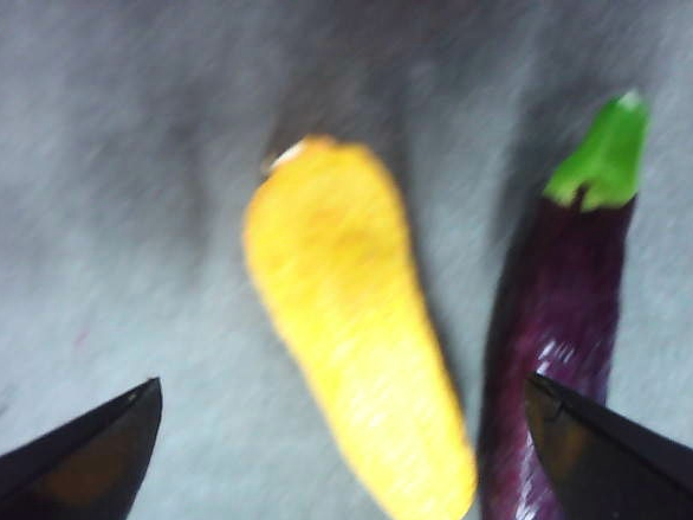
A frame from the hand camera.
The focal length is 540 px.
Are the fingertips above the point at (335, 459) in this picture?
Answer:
yes
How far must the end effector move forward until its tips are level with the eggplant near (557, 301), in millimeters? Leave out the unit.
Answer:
42
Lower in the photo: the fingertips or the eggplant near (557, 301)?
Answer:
the fingertips
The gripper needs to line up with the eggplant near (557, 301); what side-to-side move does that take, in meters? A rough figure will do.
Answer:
0.07 right
